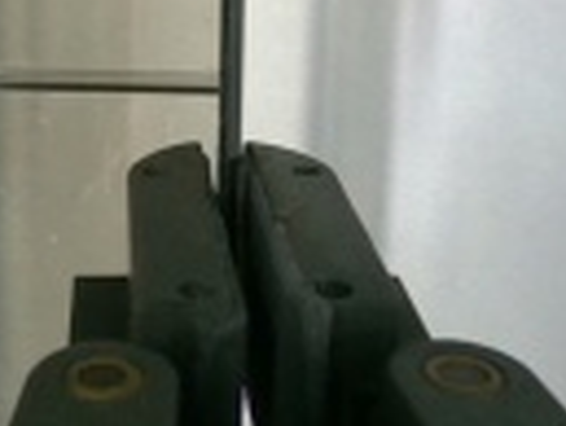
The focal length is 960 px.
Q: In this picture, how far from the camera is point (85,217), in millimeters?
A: 159 millimeters
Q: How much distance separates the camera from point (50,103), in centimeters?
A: 15.5 centimeters
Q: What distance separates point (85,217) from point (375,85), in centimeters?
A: 5.2 centimeters
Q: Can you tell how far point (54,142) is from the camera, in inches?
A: 6.2 inches
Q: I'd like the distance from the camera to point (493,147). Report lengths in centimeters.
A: 15.4 centimeters
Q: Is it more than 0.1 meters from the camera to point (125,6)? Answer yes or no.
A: Yes
